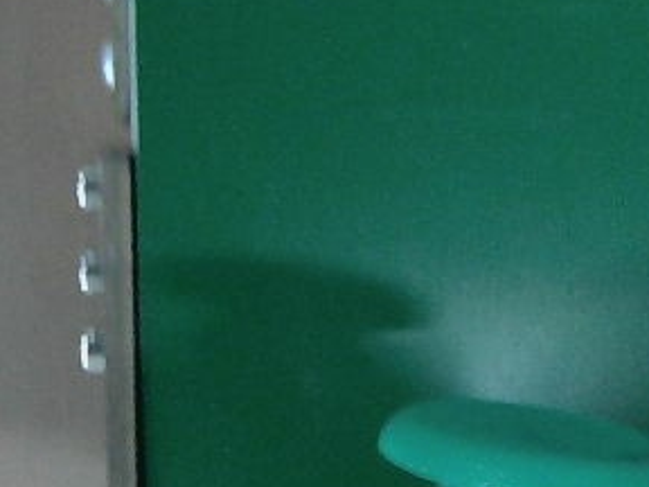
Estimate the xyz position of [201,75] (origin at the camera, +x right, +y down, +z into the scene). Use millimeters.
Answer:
(-21, -29, 184)

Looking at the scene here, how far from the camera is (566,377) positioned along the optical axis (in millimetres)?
193

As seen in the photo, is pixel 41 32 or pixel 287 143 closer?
pixel 287 143

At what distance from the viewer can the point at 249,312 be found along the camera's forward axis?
187mm

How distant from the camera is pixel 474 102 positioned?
0.621 ft

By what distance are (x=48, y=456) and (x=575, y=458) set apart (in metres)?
0.157

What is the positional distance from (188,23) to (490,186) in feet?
0.196

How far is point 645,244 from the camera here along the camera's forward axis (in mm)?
193

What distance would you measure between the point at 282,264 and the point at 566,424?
0.200ft

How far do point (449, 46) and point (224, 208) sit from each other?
49mm

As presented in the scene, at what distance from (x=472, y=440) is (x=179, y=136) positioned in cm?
7.7

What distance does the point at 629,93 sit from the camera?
0.629ft

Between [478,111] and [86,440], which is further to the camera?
[86,440]

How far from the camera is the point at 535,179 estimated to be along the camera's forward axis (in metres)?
0.191

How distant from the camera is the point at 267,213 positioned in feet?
0.612

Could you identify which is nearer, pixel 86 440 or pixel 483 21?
pixel 483 21

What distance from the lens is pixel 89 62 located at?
0.831 feet

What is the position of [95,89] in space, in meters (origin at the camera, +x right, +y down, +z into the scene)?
(-0.053, -0.036, 0.254)

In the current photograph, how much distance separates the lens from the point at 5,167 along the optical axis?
0.828 feet

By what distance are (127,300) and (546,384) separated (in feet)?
0.256

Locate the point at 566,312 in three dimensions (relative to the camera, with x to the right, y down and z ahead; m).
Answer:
(0.045, 0.013, 0.192)
